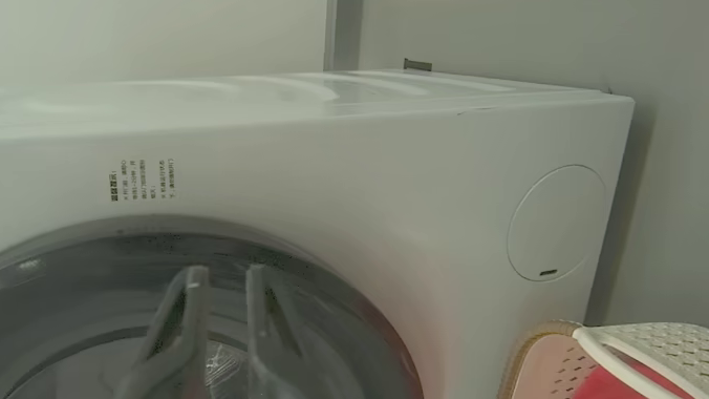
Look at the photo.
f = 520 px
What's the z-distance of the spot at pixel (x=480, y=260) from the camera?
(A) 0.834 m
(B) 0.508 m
(B)
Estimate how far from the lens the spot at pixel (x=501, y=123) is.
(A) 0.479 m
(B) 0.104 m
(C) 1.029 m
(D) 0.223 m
(A)
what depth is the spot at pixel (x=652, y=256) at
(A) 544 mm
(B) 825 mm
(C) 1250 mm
(A)
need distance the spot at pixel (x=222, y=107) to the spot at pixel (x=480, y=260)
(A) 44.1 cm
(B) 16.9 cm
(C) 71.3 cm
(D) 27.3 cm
(D)
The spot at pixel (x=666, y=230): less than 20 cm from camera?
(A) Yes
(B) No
(B)
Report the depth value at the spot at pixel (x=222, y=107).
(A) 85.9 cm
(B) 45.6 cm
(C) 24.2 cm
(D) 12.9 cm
(B)
